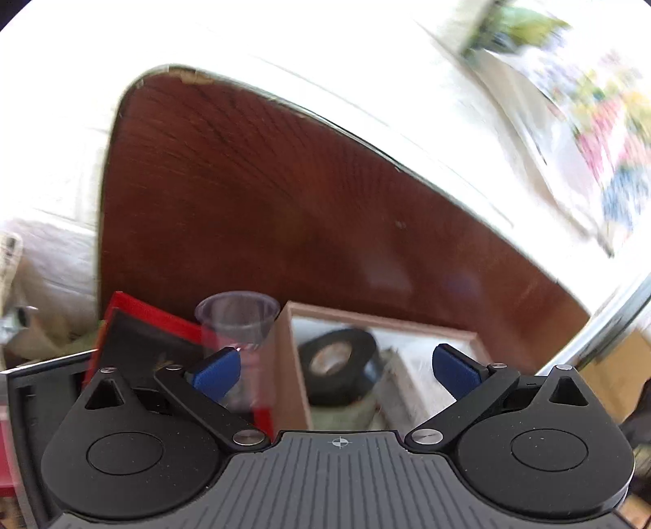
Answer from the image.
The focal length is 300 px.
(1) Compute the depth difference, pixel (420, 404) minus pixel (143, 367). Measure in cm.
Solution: 3.8 cm
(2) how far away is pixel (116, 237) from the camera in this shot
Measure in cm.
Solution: 17.2 cm
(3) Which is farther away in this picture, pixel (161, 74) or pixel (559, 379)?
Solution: Pixel (161, 74)
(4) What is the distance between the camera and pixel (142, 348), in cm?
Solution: 18.5 cm
